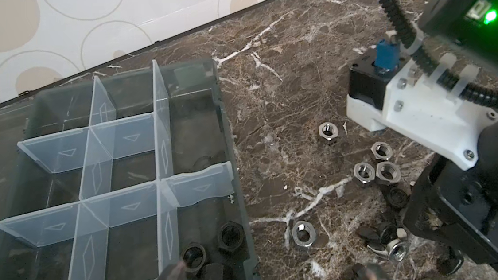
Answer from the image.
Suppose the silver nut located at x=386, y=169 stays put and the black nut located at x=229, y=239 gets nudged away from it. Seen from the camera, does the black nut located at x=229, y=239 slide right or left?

Left

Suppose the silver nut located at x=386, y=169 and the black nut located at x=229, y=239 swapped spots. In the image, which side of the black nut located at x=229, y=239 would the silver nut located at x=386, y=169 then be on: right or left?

Left

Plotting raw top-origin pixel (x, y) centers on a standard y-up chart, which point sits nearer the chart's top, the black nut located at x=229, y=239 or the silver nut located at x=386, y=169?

The black nut

